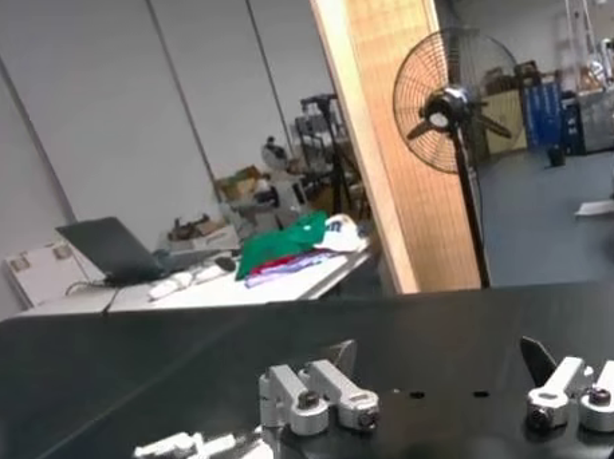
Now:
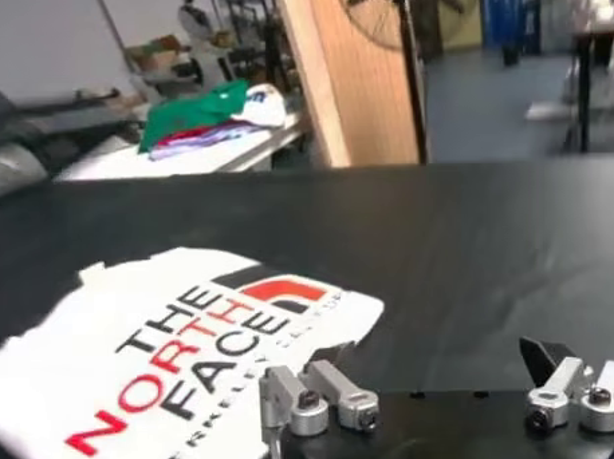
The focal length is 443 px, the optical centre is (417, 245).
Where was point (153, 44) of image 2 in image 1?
[238, 175]
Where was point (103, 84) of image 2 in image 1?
[196, 212]
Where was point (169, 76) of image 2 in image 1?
[251, 203]
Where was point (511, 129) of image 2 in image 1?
[563, 228]
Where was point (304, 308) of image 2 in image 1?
hidden
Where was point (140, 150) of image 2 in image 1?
[236, 278]
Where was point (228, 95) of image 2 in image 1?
[311, 227]
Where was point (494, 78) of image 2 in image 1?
[541, 179]
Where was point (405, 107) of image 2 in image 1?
[462, 219]
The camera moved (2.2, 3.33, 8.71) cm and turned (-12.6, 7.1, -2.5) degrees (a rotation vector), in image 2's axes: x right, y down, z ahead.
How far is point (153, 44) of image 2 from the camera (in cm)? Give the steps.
Match in image 1: (238, 175)
Lens distortion: small
Corrected for the turn = (238, 175) rotated by (12.6, -7.1, 2.5) degrees = (161, 51)
Shift in x = 161 − 153 = 8 px, too small to triangulate
Depth ≈ 370.1 cm
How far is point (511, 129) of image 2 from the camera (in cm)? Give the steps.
Match in image 1: (563, 228)
Lens distortion: small
Corrected for the turn = (563, 228) rotated by (12.6, -7.1, 2.5) degrees = (510, 135)
Shift in y = 135 − 129 = 6 px, too small to triangulate
Depth ≈ 333.9 cm
